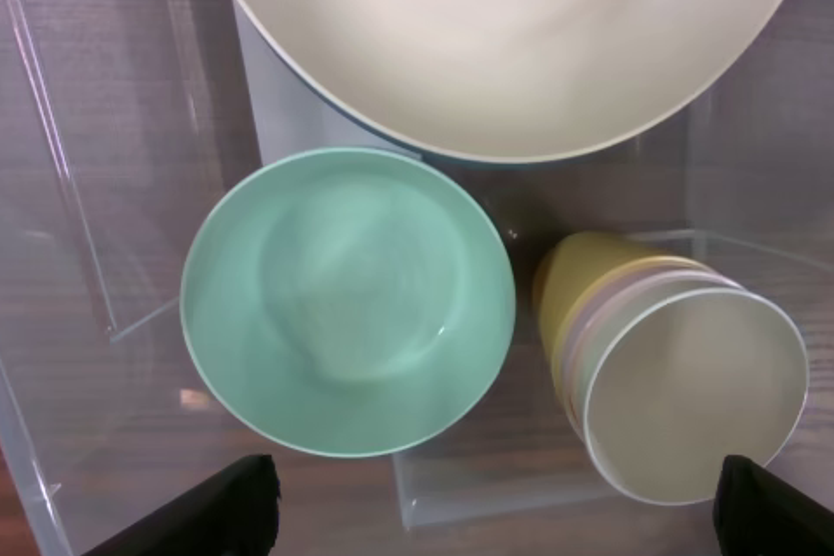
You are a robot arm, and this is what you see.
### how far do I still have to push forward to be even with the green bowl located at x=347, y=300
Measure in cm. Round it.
17cm

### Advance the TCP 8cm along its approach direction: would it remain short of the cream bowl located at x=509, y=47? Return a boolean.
True

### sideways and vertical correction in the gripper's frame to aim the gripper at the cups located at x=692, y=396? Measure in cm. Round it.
Right 6cm, down 5cm

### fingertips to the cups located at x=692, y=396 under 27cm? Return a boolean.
True

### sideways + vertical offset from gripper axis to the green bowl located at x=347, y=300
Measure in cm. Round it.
Left 7cm, down 6cm

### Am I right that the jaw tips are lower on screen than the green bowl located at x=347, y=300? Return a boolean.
True

